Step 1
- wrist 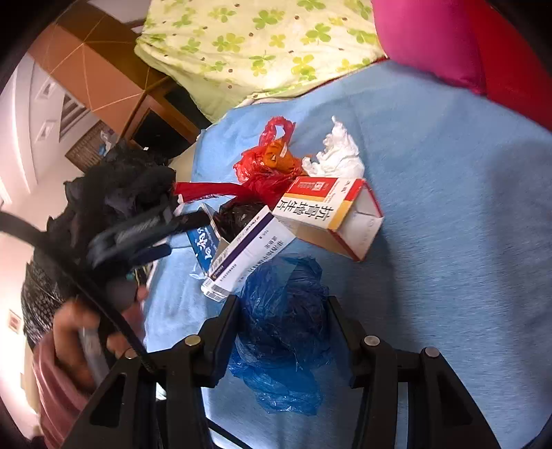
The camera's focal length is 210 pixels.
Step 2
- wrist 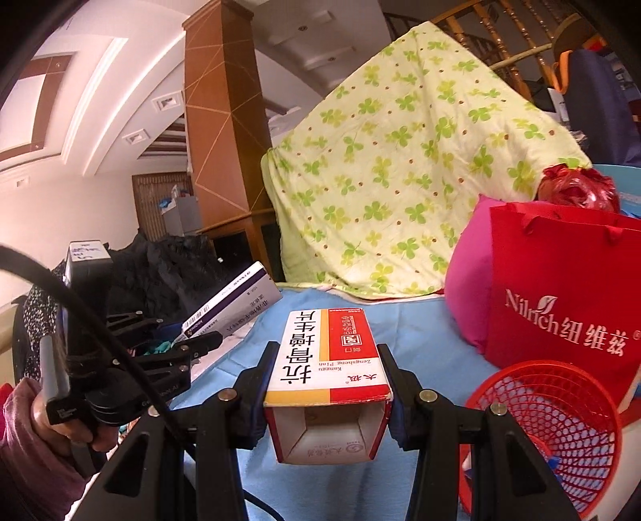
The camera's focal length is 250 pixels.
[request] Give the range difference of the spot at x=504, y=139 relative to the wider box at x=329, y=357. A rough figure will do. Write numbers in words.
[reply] thirty-seven centimetres
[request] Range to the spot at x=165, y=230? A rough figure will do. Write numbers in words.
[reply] three hundred eighty-five centimetres
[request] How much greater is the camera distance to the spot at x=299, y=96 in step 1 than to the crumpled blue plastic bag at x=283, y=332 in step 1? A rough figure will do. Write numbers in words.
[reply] forty-seven centimetres
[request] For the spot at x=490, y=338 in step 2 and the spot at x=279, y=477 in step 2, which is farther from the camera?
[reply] the spot at x=490, y=338 in step 2
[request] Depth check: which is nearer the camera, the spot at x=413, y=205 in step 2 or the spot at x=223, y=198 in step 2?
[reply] the spot at x=413, y=205 in step 2
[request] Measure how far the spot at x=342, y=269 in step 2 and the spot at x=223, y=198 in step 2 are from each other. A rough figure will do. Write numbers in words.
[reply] seventy-four centimetres
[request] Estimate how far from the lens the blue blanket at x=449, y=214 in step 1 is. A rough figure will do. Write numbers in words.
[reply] thirteen centimetres
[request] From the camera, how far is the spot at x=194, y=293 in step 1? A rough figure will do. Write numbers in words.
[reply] thirty centimetres
